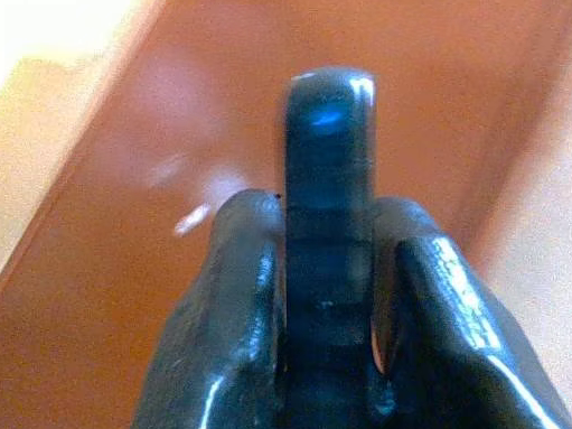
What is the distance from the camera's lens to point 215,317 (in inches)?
2.45

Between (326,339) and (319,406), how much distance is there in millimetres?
10

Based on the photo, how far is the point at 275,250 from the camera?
0.257ft

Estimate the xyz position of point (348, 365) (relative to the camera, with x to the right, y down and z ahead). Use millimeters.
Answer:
(10, 23, 70)

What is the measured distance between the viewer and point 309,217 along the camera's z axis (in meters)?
0.07

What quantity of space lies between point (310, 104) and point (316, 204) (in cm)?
1.7

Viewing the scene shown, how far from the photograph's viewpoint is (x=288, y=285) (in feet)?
0.24

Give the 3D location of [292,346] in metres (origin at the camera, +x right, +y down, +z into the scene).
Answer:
(0.001, 0.021, 0.073)

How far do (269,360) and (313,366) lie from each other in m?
0.01

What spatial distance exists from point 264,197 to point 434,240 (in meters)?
0.04

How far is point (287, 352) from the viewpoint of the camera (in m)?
0.07

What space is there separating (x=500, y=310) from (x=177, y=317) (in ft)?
0.15

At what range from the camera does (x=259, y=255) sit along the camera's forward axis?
7.6cm

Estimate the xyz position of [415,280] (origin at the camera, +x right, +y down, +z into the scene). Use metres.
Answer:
(0.020, 0.010, 0.069)

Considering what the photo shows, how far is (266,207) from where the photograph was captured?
88mm

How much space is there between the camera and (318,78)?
3.12 inches

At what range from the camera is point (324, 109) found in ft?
0.25
